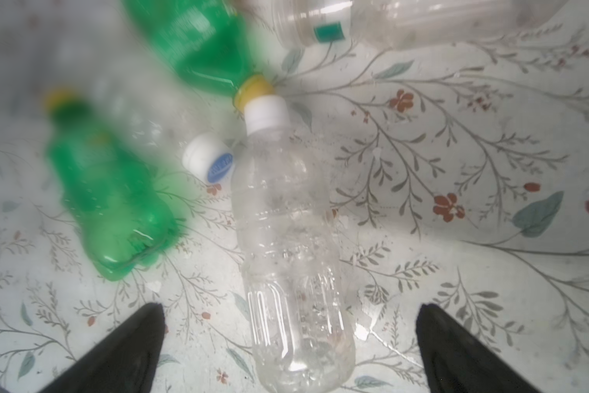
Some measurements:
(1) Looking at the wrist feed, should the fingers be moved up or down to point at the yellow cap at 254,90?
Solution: up
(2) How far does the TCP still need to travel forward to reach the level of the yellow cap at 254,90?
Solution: around 13.0 centimetres
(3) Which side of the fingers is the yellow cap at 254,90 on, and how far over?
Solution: left: 2.4 centimetres
